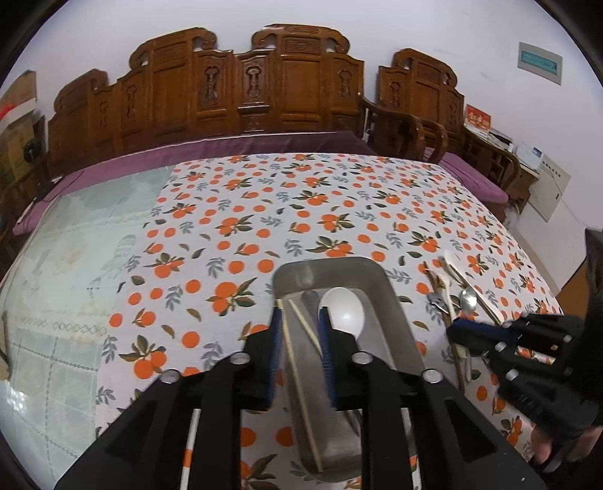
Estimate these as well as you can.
the depth at the spot at (301, 433)? Answer: 163mm.
Find the distance between the spot at (438, 112) and the camera. Answer: 1100mm.
Of the two, the spot at (216, 136) and the spot at (228, 199), which is closest to the camera? Answer: The spot at (228, 199).
How much greater is the camera distance to the spot at (126, 354) than to the spot at (232, 364)? Answer: 116mm.
distance camera the spot at (433, 220) Answer: 416mm.
